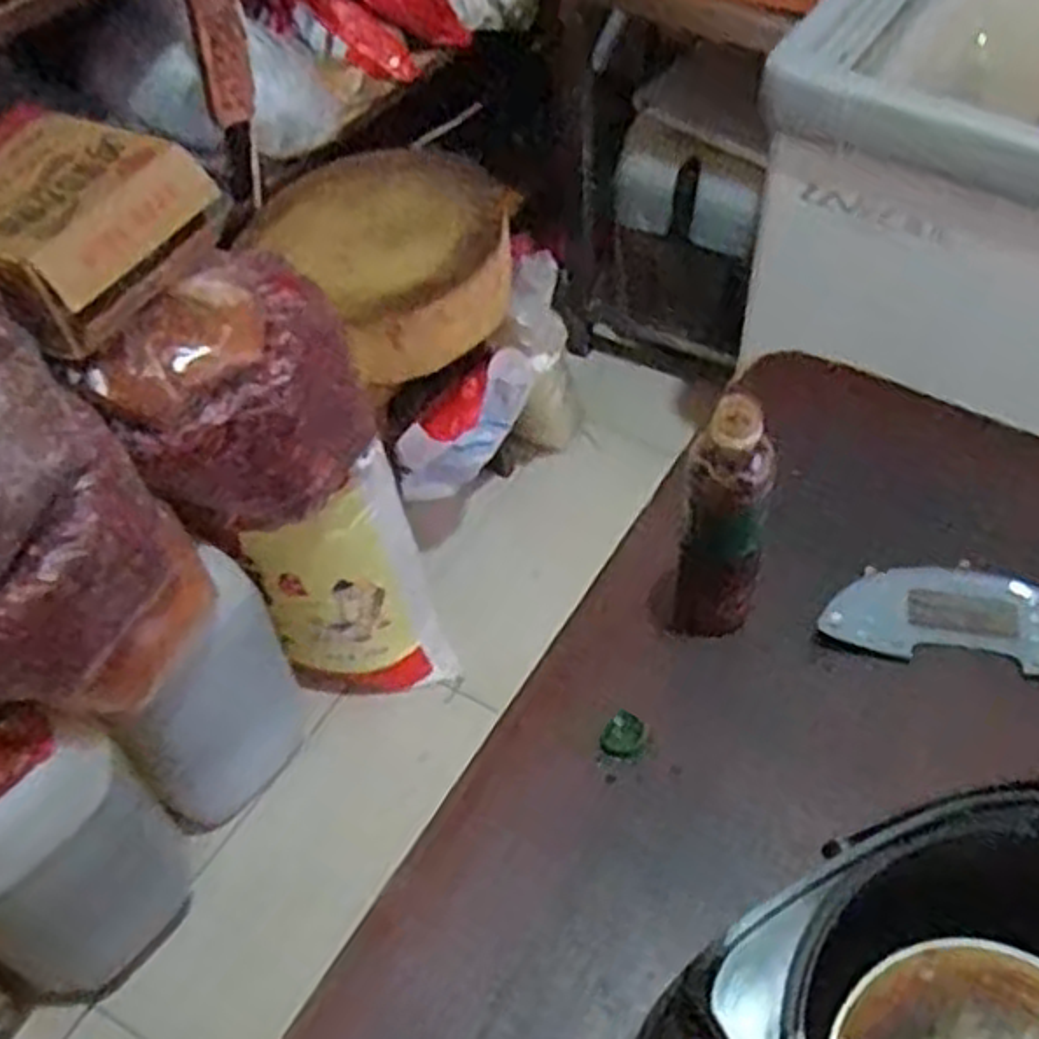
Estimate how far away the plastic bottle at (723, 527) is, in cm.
75.5
